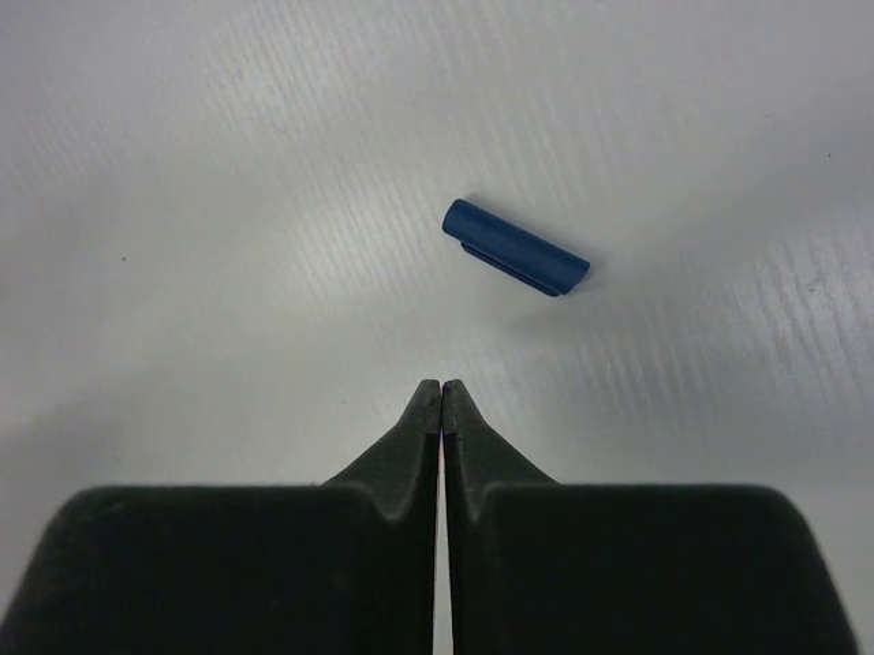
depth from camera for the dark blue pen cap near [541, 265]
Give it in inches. around 5.7 in
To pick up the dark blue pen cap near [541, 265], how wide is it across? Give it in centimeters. around 1.3 cm
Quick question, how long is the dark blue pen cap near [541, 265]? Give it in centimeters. around 4.1 cm
